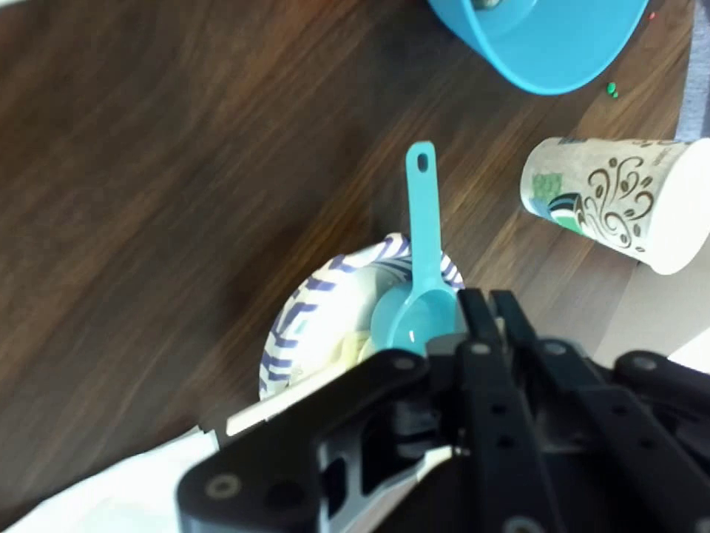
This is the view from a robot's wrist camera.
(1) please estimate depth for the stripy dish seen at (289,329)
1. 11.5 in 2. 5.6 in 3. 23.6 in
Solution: 1. 11.5 in
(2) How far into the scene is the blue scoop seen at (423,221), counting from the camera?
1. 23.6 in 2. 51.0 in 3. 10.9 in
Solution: 3. 10.9 in
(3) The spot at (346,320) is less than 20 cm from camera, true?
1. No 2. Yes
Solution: 1. No
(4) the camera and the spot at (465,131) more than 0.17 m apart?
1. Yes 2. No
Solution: 1. Yes
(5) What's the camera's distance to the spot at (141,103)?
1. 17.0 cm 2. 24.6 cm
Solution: 2. 24.6 cm
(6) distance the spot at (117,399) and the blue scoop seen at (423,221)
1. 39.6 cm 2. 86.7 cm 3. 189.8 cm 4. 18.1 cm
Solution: 4. 18.1 cm
